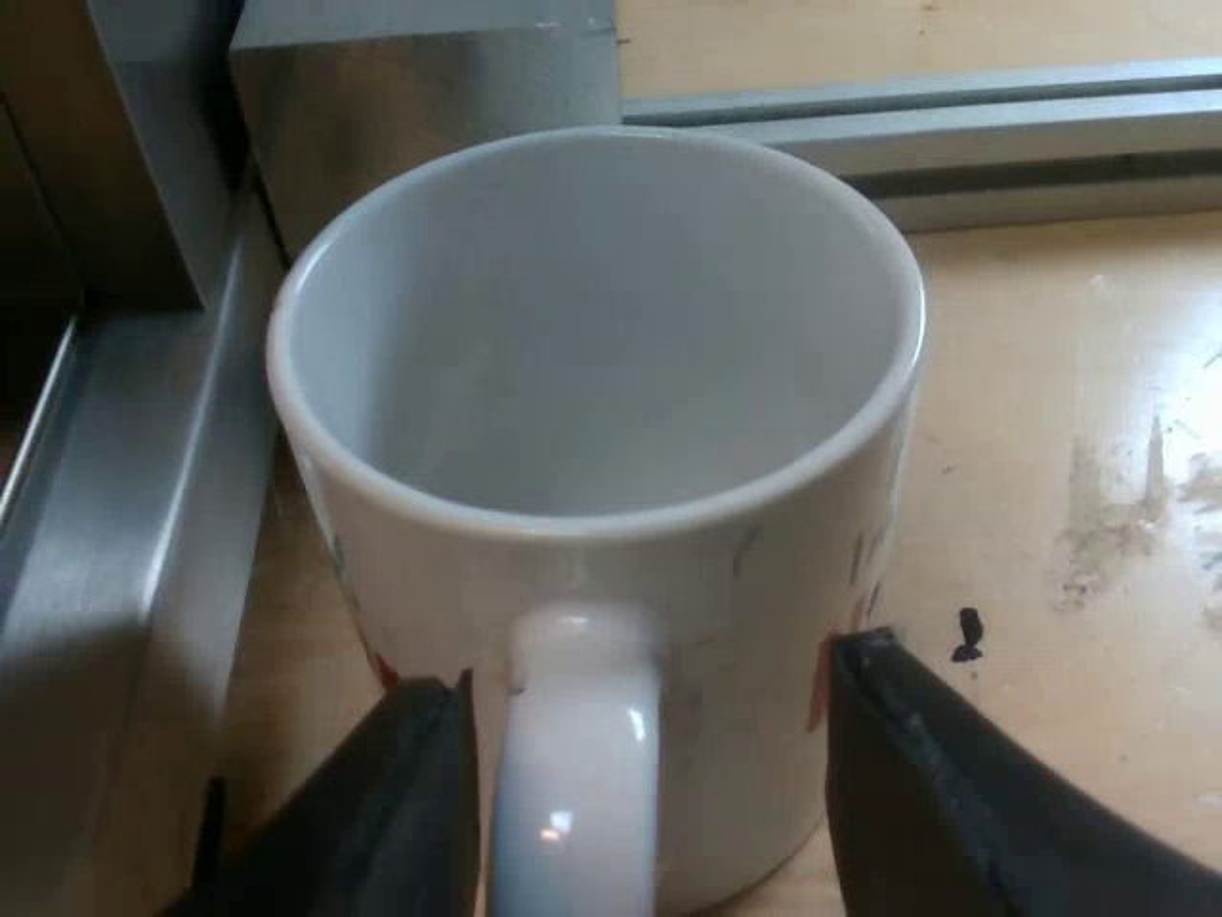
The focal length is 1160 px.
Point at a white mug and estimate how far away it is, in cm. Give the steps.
Pixel: (592, 371)
Endpoints: (524, 137), (786, 854)
Apparent size = √((786 - 524)² + (854 - 137)²) = 763 px
Real size ≈ 11.9 cm
Distance = focal length × real size / apparent size = 1160 × 11.9 / 763 = 18.1 cm
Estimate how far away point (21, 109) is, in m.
0.19
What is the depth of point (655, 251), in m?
0.18
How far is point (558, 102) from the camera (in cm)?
24.1
